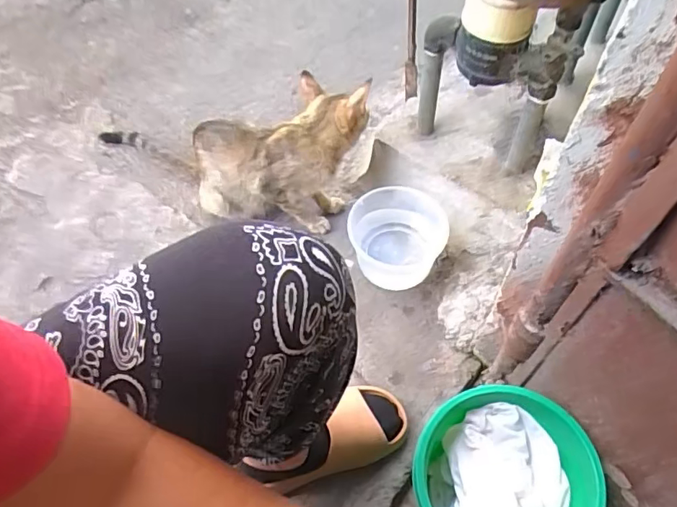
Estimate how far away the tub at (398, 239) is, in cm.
80.0
